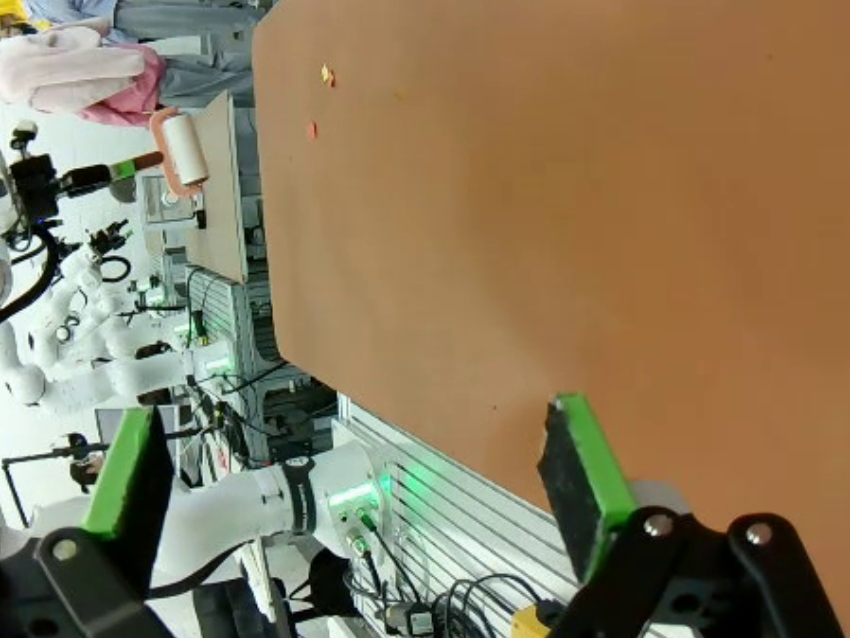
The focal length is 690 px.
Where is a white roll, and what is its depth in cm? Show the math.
Pixel: (180, 135)
Opposite edges: (173, 116), (195, 184)
Span in the image = sqrt((195 - 173)^2 + (184 - 116)^2) = 71 px
Actual span ≈ 10.8 cm
Distance from the camera = focal length * actual span / span in the image = 690 * 10.8 / 71 = 105.0 cm
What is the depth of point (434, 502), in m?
0.916
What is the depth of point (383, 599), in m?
1.067
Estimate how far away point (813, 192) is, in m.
0.297
